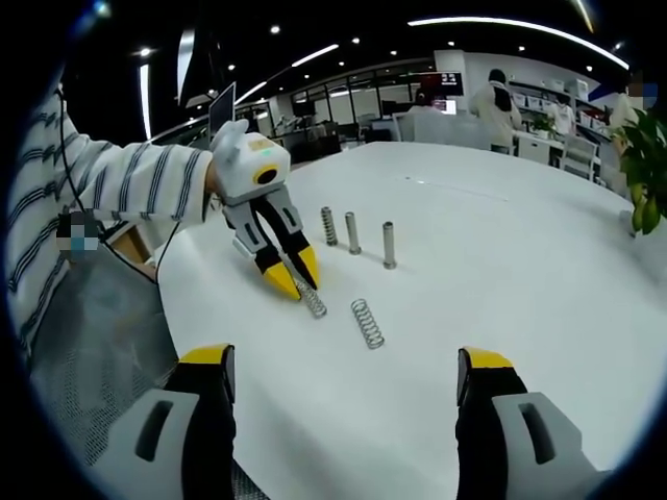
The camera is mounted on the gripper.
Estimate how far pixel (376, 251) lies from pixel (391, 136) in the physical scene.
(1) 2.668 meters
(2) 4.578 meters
2
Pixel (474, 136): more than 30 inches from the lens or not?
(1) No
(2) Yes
2
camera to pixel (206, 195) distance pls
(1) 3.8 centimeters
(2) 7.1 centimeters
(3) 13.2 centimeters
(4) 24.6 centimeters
4
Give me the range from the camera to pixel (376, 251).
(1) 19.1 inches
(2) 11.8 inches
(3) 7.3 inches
2
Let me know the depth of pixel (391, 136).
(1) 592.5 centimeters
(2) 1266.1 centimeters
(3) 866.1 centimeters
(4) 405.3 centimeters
4
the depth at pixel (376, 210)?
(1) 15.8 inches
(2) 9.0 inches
1
